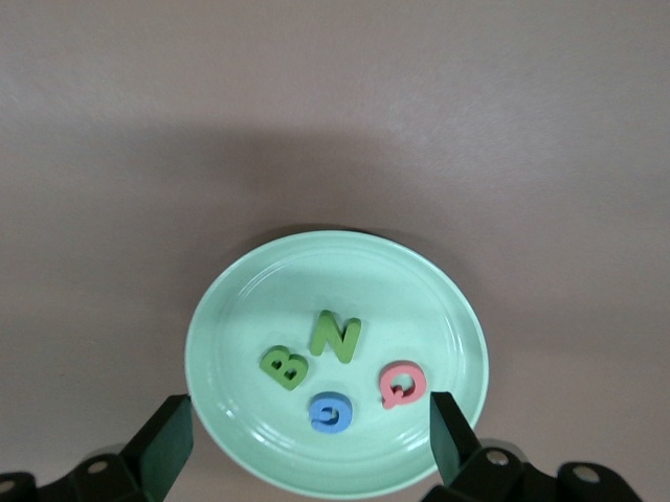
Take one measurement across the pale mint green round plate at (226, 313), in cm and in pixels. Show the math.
Real span ≈ 19.7 cm
Opposite edges: (185, 365), (488, 365)
Span in the image = 488 − 185 = 303 px
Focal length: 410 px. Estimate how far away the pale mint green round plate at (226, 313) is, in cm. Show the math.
Depth = focal length × real span / span in the image = 410 × 19.7 / 303 = 26.7 cm
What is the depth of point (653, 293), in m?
0.26
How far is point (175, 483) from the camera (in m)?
0.33
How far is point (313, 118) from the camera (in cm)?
24.8
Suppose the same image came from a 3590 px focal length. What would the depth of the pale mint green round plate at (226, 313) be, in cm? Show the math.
Depth = focal length × real span / span in the image = 3590 × 19.7 / 303 = 233.4 cm
